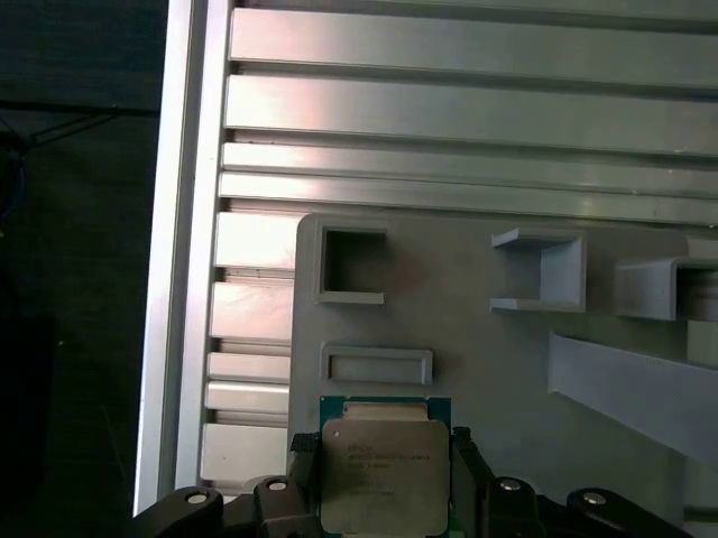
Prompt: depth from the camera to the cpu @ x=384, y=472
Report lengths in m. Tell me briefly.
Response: Looks like 0.145 m.

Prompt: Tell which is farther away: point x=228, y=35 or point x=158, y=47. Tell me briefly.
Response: Point x=158, y=47 is the farther one.

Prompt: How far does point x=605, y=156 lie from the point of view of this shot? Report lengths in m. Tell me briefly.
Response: About 0.254 m from the camera.

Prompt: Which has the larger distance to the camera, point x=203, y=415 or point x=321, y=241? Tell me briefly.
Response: Point x=203, y=415 is farther.

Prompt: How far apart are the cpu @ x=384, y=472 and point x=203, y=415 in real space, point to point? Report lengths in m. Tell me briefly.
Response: That's roughly 0.143 m.

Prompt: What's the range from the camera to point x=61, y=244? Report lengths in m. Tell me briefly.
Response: It's 1.119 m away.

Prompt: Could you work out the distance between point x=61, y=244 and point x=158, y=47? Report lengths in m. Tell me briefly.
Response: Estimated: 0.567 m.

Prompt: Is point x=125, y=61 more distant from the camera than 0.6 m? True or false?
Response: true

